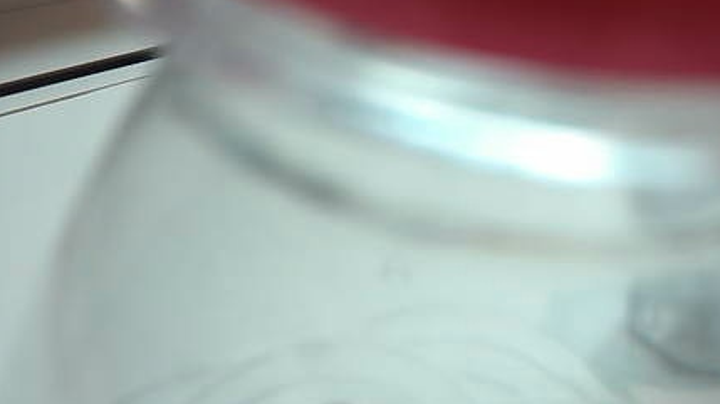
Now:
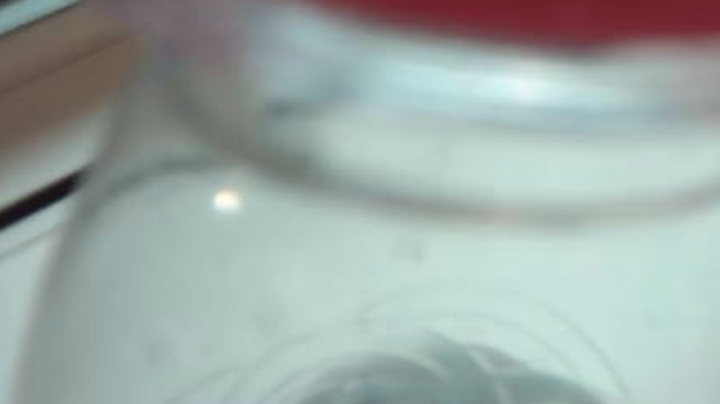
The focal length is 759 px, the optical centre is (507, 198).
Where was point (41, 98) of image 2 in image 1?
out of view
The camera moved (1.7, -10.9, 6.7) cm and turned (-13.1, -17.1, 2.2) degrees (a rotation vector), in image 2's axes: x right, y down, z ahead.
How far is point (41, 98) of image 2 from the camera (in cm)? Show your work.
In image 1: out of view, so can't triangulate
Depth by eye ≈ 37.7 cm
